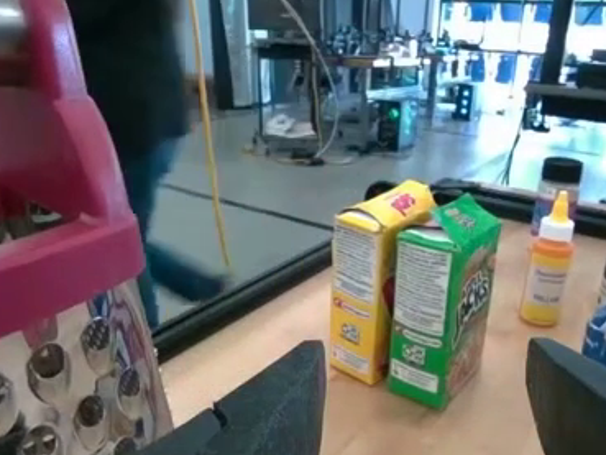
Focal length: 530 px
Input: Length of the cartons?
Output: close to 13.6 centimeters
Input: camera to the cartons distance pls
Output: Looks like 33.2 centimeters.
